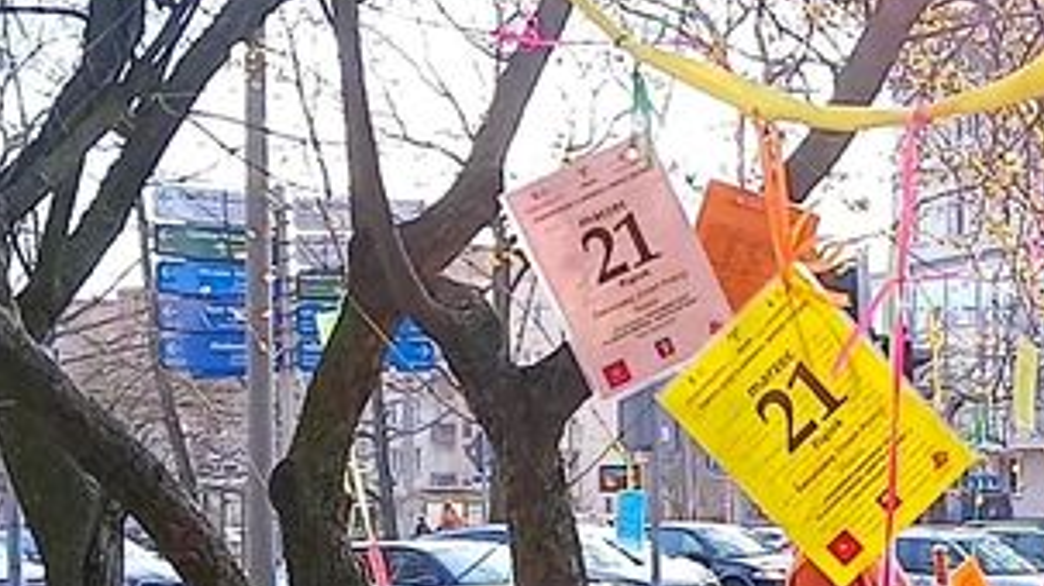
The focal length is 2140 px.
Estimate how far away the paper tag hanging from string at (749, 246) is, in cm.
344.9
